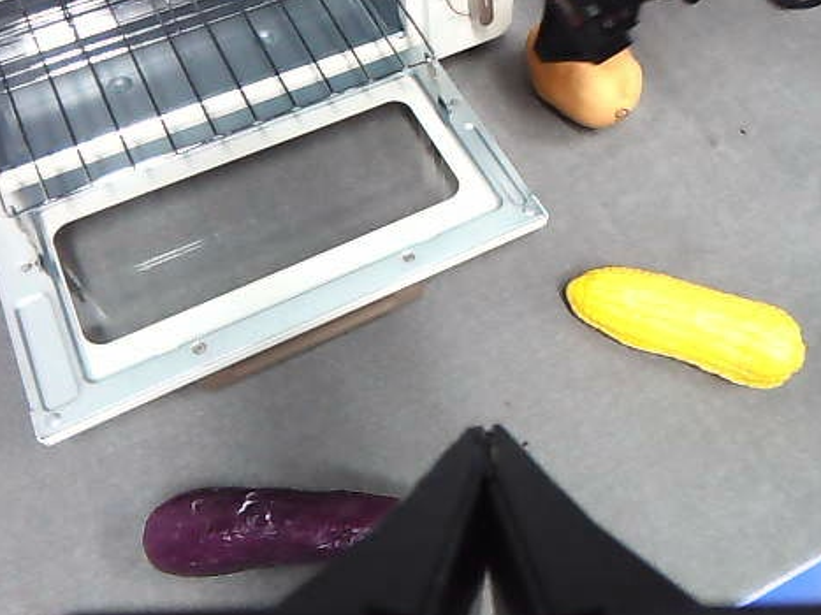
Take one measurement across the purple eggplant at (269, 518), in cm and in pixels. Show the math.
True span ≈ 3.6 cm
Edges: (267, 489), (273, 564)
Apparent span = √((273 − 267)² + (564 − 489)²) = 75 px
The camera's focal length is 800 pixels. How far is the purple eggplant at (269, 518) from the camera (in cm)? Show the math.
Depth = focal length × true span ÷ apparent span = 800 × 3.6 ÷ 75 = 38.4 cm
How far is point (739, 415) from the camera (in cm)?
46.3
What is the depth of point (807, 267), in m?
0.511
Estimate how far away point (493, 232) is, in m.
0.459
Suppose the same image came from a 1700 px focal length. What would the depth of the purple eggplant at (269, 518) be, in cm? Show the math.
Depth = focal length × true span ÷ apparent span = 1700 × 3.6 ÷ 75 = 81.6 cm
